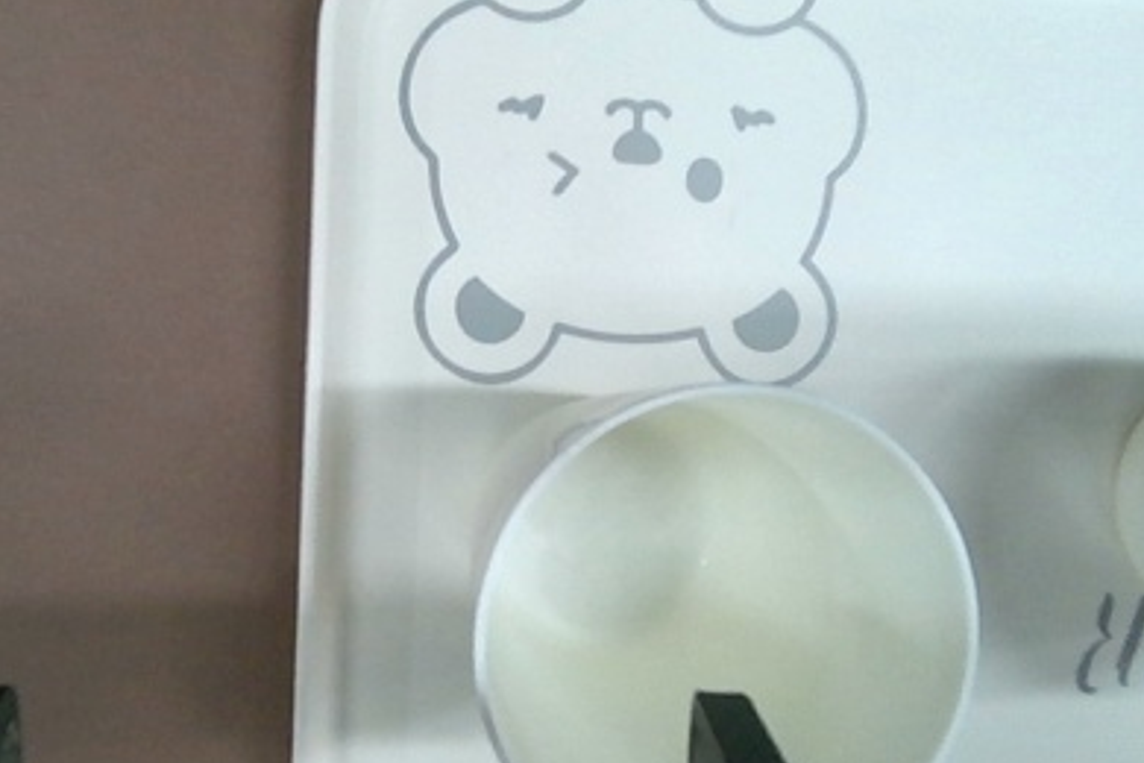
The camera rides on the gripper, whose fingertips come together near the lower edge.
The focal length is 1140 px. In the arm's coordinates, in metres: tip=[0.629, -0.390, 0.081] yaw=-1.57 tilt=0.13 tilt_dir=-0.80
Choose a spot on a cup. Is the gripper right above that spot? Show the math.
Cup: pixel (720, 538)
Going straight down, the gripper lands at: (345, 615)
Error right in the picture ~ 0.081 m
Error up in the picture ~ 0.014 m
Picture right, in the arm's axes = (cos(yaw), sin(yaw)) = (cos(-1.57), sin(-1.57)) = (0.001, -1.000)
Picture up, in the arm's axes = (-sin(yaw), cos(yaw)) = (1.000, 0.001)
Move = error right * picture right + error up * picture up = 0.081 * (0.001, -1.000) + 0.014 * (1.000, 0.001) = (0.014, -0.081) m
Goal = tip + move = (0.629, -0.390) + (0.014, -0.081) = (0.643, -0.471) m
Length of the move = sqrt(0.014**2 + (-0.081)**2) = 0.082 m
Lined up (within 0.02 m)? 0.082 >= 0.02, so no
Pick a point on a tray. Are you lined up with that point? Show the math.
Tray: pixel (992, 177)
Going straight down, the gripper lands at: (345, 615)
Error right in the picture ~ 0.147 m
Error up in the picture ~ 0.093 m
Picture right, in the arm's axes = (cos(yaw), sin(yaw)) = (cos(-1.57), sin(-1.57)) = (0.001, -1.000)
Picture up, in the arm's axes = (-sin(yaw), cos(yaw)) = (1.000, 0.001)
Move = error right * picture right + error up * picture up = 0.147 * (0.001, -1.000) + 0.093 * (1.000, 0.001) = (0.093, -0.147) m
Goal = tip + move = (0.629, -0.390) + (0.093, -0.147) = (0.722, -0.537) m
Length of the move = sqrt(0.093**2 + (-0.147)**2) = 0.174 m
Lined up (within 0.02 m)? 0.174 >= 0.02, so no
